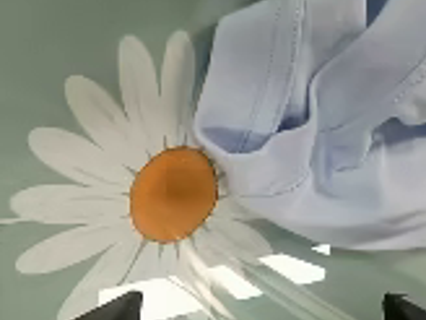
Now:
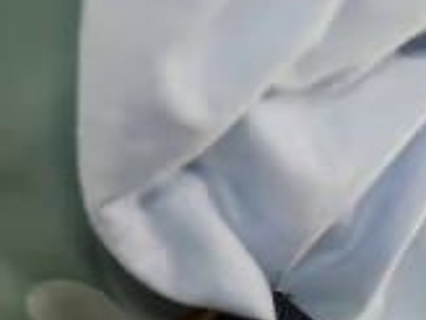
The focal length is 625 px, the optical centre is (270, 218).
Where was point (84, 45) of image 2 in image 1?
out of view
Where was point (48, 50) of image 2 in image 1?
out of view
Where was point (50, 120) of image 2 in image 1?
out of view
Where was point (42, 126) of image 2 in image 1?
out of view
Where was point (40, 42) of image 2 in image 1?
out of view
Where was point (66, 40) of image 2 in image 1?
out of view
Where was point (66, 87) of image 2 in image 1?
out of view
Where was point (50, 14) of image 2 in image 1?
out of view
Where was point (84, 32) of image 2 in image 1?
out of view
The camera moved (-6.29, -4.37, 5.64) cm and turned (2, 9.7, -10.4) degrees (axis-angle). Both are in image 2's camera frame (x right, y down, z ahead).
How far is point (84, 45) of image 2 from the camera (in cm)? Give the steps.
Same point in image 1: out of view, so can't triangulate
Estimated depth: about 10.7 cm
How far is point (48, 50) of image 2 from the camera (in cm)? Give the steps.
Same point in image 1: out of view, so can't triangulate
Estimated depth: about 10.4 cm
